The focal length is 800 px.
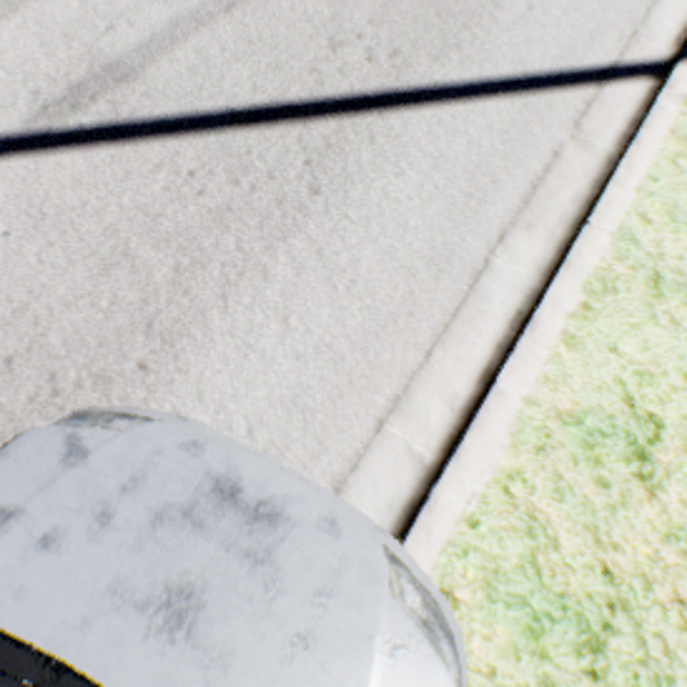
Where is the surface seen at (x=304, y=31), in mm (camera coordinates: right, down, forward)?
(-294, -2251, 5559)

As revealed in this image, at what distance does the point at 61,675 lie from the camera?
2278 millimetres

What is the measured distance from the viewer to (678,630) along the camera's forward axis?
3.86m

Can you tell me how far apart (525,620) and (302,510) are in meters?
1.36

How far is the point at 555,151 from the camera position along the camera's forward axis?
214 inches

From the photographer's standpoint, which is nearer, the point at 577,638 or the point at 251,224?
the point at 577,638

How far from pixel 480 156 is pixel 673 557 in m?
2.54

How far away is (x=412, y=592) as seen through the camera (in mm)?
2988

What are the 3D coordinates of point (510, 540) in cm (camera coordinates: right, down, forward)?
(70, 85, 389)

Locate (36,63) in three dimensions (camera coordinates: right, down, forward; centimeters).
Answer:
(-204, -185, 488)

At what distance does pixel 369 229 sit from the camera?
4.77m

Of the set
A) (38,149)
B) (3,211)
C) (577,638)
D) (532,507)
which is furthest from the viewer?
(38,149)

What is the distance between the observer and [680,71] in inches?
233

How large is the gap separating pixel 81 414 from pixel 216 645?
1119mm

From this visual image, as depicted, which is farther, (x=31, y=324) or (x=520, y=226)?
(x=520, y=226)

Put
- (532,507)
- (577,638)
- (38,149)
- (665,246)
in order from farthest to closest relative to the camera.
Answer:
(665,246) > (38,149) > (532,507) > (577,638)

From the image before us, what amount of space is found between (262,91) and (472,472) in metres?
2.78

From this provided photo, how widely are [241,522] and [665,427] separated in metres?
2.51

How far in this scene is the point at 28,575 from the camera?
242cm

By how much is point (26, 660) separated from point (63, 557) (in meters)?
0.31

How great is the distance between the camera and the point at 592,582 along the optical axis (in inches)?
153

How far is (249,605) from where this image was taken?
2.55m
